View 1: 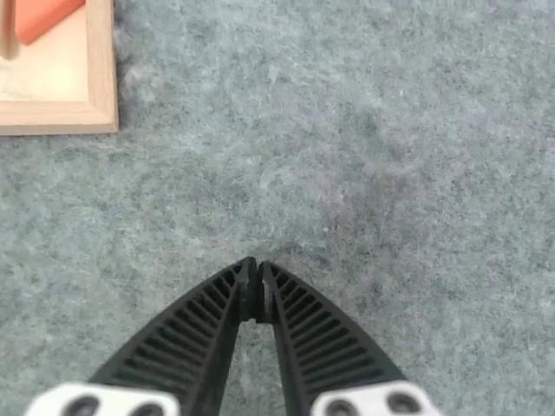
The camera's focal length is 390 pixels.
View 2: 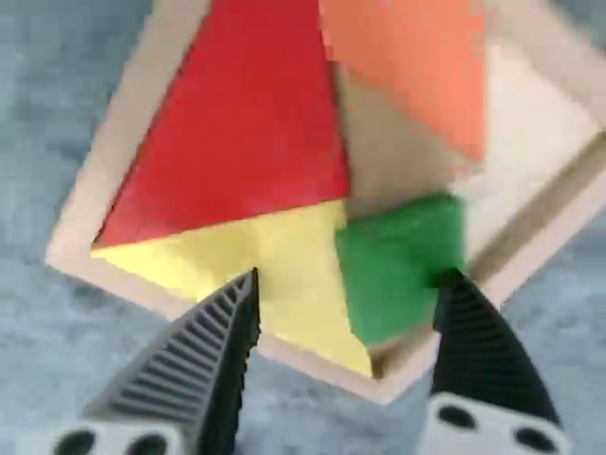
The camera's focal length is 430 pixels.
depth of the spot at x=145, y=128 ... 11 centimeters
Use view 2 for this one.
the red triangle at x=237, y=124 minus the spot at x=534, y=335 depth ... -4 centimeters
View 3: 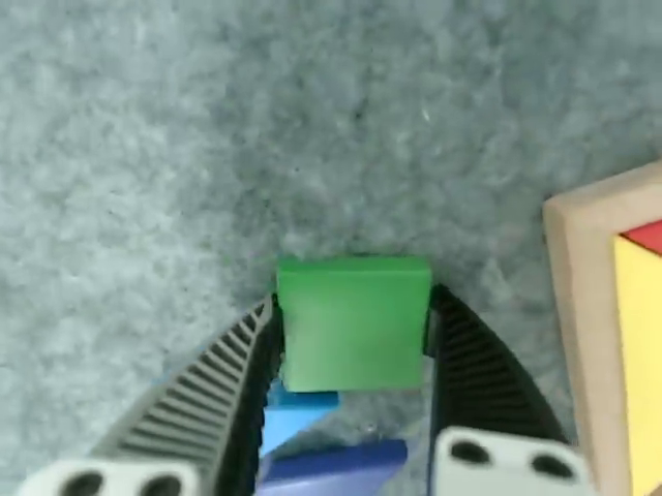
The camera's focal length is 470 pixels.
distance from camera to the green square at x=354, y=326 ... 12 centimeters
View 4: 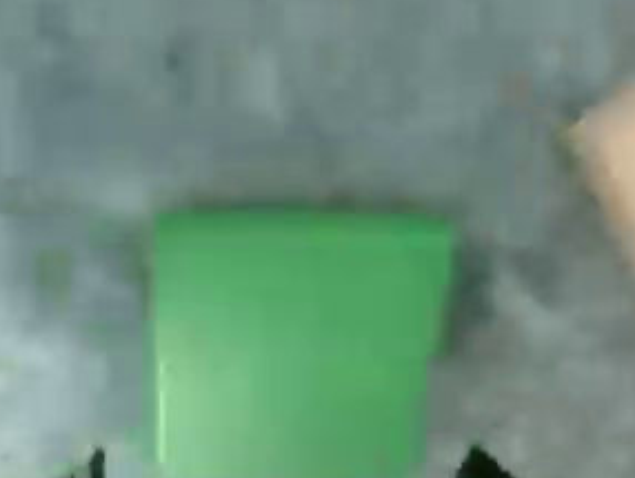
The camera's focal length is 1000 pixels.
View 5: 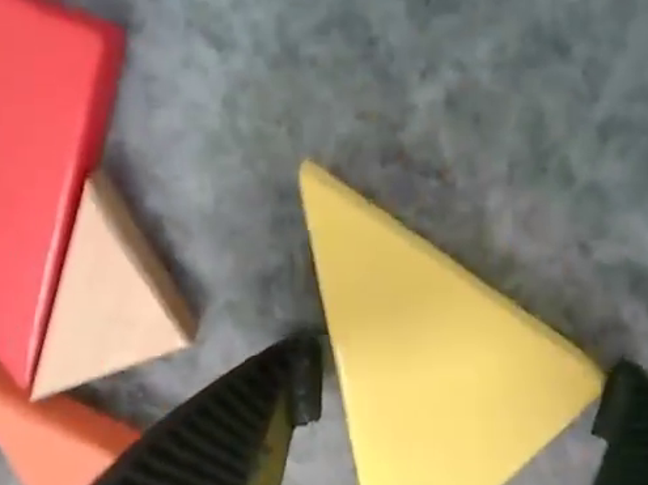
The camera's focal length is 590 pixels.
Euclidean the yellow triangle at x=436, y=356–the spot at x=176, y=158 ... 6 centimeters
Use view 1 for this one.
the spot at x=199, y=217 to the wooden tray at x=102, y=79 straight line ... 6 centimeters
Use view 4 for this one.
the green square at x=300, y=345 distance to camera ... 12 centimeters
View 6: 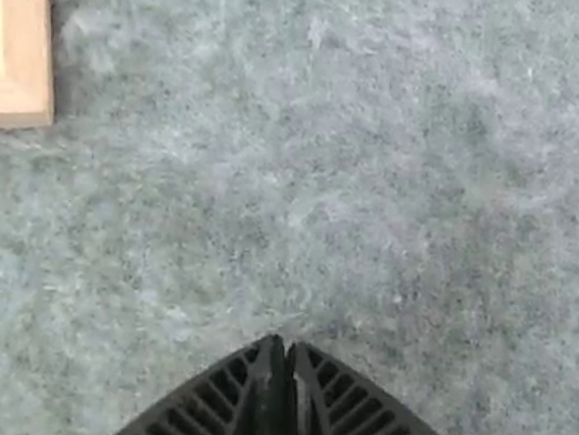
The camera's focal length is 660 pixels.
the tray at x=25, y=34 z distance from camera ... 15 centimeters
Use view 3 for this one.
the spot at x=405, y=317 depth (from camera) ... 12 centimeters
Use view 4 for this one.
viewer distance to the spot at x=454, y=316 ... 13 centimeters
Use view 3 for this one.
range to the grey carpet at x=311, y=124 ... 10 centimeters
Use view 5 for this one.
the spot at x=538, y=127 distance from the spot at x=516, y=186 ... 1 centimeter
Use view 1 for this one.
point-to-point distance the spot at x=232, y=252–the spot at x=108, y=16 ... 11 centimeters
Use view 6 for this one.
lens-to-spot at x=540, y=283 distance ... 17 centimeters
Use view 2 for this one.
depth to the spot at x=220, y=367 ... 9 centimeters
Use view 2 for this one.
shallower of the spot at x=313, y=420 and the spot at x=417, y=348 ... The spot at x=417, y=348
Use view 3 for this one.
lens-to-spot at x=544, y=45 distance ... 10 centimeters
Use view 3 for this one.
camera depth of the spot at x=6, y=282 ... 12 centimeters
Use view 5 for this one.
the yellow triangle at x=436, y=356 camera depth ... 11 centimeters
